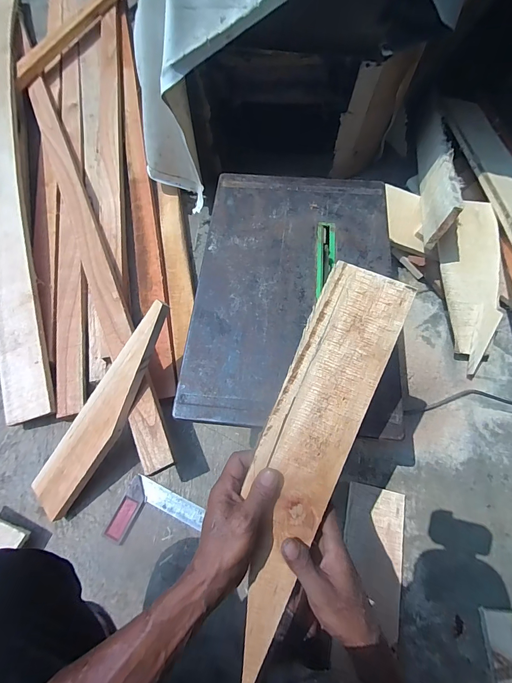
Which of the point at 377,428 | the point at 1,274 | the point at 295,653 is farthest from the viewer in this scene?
the point at 1,274

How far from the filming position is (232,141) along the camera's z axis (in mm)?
886

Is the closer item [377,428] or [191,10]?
[377,428]

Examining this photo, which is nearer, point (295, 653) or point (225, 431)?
point (295, 653)

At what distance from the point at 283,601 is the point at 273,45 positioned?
104.3cm

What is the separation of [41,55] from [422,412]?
1692mm

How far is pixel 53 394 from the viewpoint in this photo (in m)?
0.696

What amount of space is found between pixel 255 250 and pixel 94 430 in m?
0.441

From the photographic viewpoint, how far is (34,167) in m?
1.031

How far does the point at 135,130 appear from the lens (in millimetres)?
1068

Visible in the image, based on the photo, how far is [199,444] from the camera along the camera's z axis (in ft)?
2.251

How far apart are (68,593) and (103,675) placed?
0.101 metres

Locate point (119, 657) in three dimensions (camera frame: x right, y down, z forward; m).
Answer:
(-0.120, 0.276, 0.290)

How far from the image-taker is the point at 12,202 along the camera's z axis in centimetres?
83.6

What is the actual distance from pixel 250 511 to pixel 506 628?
539 millimetres

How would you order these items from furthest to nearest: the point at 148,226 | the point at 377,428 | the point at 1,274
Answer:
1. the point at 148,226
2. the point at 1,274
3. the point at 377,428

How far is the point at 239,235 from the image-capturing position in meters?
0.613

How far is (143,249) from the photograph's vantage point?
0.862 metres

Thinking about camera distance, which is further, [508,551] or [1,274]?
[1,274]

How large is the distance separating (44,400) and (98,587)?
0.361 meters

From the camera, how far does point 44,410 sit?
0.668m

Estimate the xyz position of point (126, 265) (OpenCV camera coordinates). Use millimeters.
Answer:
(-334, -196, 854)

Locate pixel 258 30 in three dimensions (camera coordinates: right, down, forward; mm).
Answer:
(5, -686, 730)
